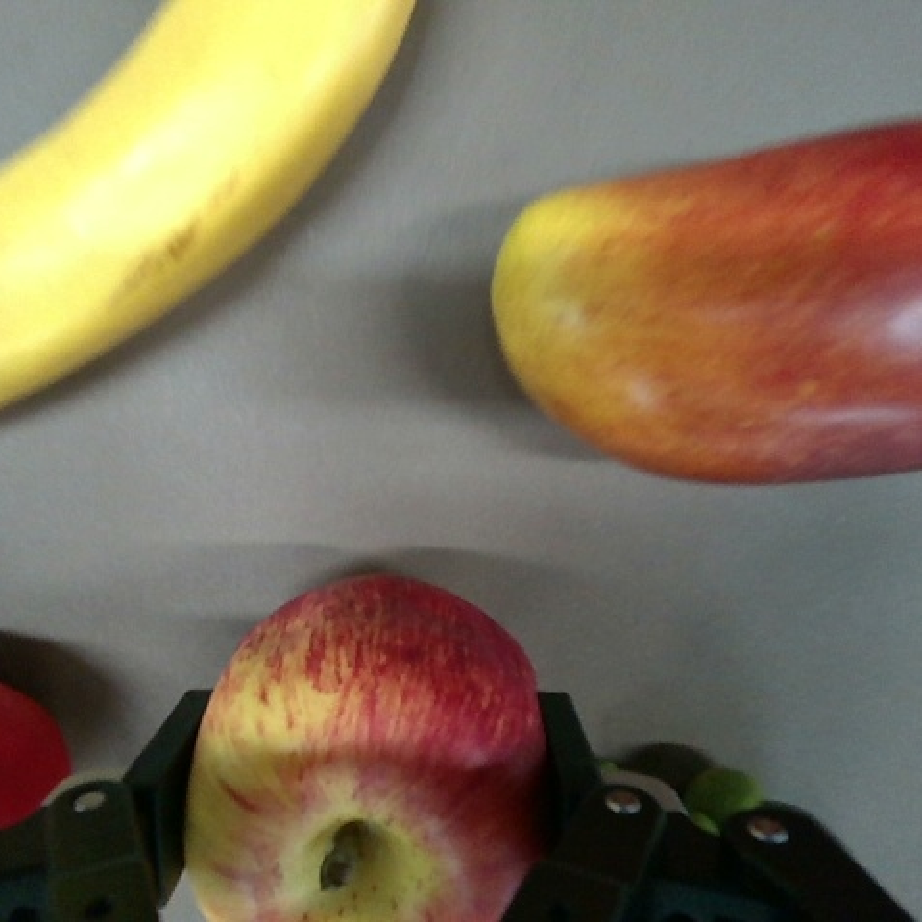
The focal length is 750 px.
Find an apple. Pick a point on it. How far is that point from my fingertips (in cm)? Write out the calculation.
Where the fingertips would meet: pixel (376, 750), depth ≈ 16.4 cm
Apple: pixel (367, 773), depth ≈ 11.7 cm
Ahead = object depth − fingertip depth = 11.7 − 16.4 = -4.7 cm
Right of the fingertips ≈ 0.2 cm
Down from the fingertips ≈ -1.4 cm
Total distance = √(ahead² + right² + down²) = √((-4.7)² + 0.2² + (-1.4)²) = 4.9 cm
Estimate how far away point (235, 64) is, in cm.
12.7
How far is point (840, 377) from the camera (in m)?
0.122
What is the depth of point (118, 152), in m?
0.129
